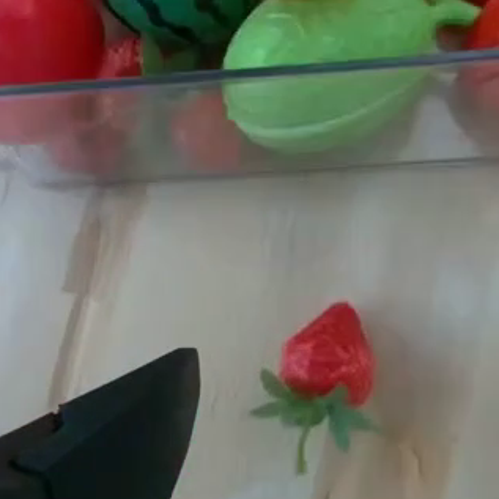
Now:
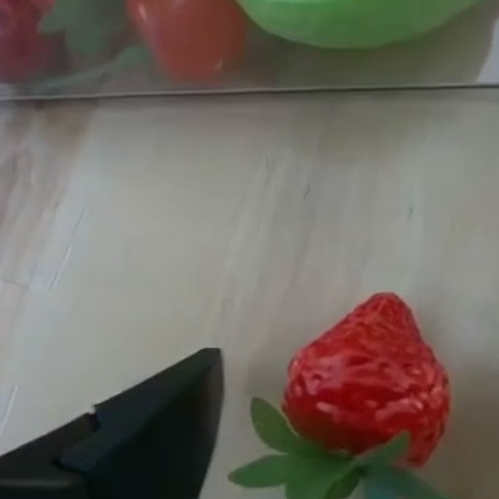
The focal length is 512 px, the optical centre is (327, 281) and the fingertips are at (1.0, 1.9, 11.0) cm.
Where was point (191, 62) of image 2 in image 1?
[211, 159]
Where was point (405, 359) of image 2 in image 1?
[346, 344]
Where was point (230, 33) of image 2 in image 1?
[236, 144]
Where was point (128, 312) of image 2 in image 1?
[180, 317]
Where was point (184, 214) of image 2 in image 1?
[213, 252]
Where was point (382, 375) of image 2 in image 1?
[333, 354]
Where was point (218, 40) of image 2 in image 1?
[228, 147]
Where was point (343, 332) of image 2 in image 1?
[312, 330]
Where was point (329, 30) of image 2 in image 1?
[299, 142]
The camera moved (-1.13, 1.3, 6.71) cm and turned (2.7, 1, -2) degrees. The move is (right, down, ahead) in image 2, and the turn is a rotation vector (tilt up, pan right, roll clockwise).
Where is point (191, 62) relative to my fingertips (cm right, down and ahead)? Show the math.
In image 1: (211, 159)
Lens distortion: small
With the camera's turn undone = (211, 159) rotated by (-2.7, -1, 2) degrees = (207, 180)
Parallax in y = 180 - 62 = 118 px
Pixels from centre = 180 - 281 = -101 px
Depth = (focal length * move down - pixels from centre * move ahead) / parallax = (512 * 1.3 - (-101) * 6.71) / 118 = (665.6 - (-677.71)) / 118 = 1343.31 / 118 = 11.4 cm
Right of the camera = (x - centre x) * depth / focal length = (191 - 327) * 11.4 / 512 = -3.0 cm
Down from the camera = (y - centre y) * depth / focal length = (62 - 281) * 11.4 / 512 = -4.9 cm
Offset = (right, down, depth) - fingertips = (-3.0, -4.9, 11.4) - (1.0, 1.9, 11.0) = (-4.0, -6.8, 0.4) cm
Would closing now pinch that exact spot? no
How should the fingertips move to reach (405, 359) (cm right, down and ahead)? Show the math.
In image 1: (346, 344)
Lens distortion: small
With the camera's turn undone = (346, 344) rotated by (-2.7, -1, 2) degrees = (335, 369)
Parallax in x = 335 - 405 = -70 px
Pixels from centre = 335 - 327 = 8 px
Depth = (focal length * move right - pixels from centre * move ahead) / parallax = (512 * (-1.13) - 8 * 6.71) / (-70) = (-578.56 - 53.68) / (-70) = -632.24 / (-70) = 9.0 cm
Right of the camera = (x - centre x) * depth / focal length = (405 - 327) * 9.0 / 512 = 1.4 cm
Down from the camera = (y - centre y) * depth / focal length = (359 - 281) * 9.0 / 512 = 1.4 cm
Offset = (right, down, depth) - fingertips = (1.4, 1.4, 9.0) - (1.0, 1.9, 11.0) = (0.4, -0.5, -2.0) cm
Would closing now pinch that exact spot? maybe
